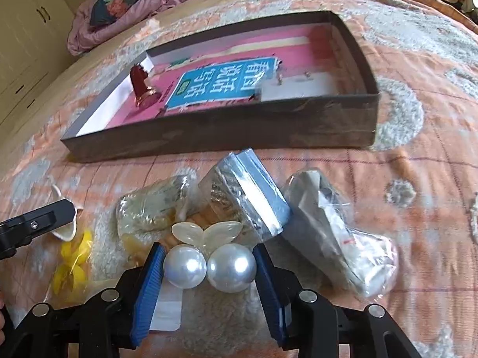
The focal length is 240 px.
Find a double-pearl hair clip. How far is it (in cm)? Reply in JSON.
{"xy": [209, 266], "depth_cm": 10.5}
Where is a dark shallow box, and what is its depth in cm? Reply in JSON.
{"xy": [363, 117], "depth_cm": 11.5}
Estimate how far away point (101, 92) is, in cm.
28.9
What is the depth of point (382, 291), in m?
0.087
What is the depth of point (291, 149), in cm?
15.7
